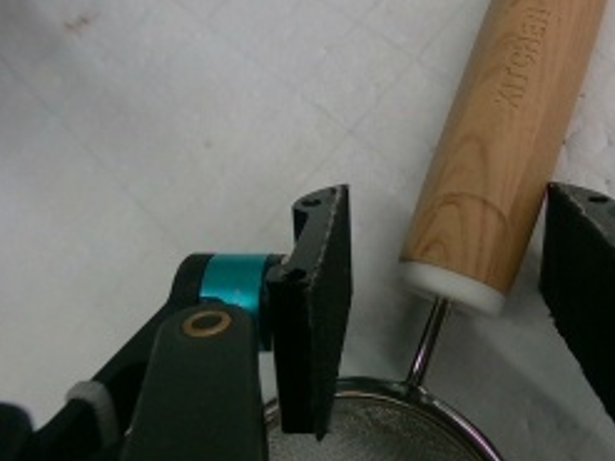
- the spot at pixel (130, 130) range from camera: 15.4 centimetres
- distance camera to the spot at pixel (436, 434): 10.1 centimetres
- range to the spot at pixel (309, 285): 6.9 centimetres
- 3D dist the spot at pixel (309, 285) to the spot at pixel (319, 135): 6.8 centimetres
